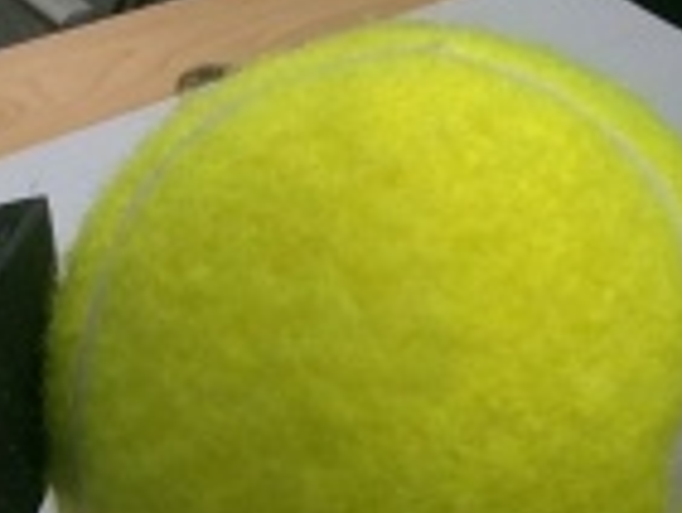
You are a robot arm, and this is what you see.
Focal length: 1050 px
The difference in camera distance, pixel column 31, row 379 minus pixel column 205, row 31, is -484 mm.
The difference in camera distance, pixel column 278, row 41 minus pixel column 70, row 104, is 79 mm.
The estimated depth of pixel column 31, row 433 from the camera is 91 mm.
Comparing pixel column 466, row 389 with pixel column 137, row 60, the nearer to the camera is pixel column 466, row 389.
